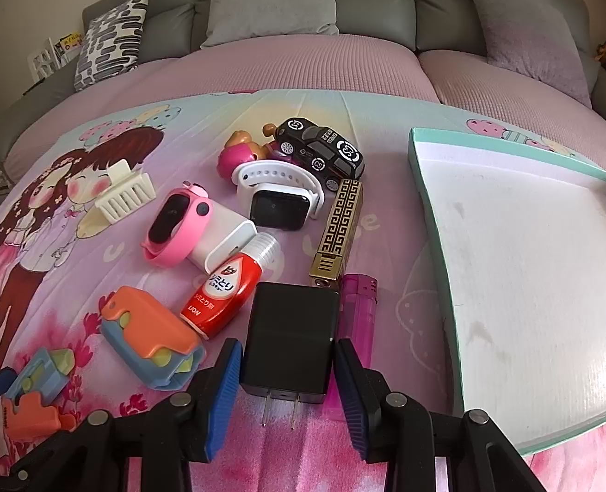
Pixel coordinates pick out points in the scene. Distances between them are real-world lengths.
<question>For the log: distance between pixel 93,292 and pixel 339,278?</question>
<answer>approximately 7.1 inches</answer>
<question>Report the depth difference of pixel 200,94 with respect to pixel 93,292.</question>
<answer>approximately 9.6 inches</answer>
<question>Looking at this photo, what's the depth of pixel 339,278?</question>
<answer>approximately 6.0 inches</answer>
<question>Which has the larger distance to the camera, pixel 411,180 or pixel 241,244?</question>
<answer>pixel 411,180</answer>
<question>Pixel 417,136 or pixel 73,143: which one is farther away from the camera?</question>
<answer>pixel 73,143</answer>
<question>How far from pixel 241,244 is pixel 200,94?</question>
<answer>approximately 14.9 inches</answer>
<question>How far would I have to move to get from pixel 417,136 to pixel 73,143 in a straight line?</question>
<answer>approximately 20.3 inches</answer>
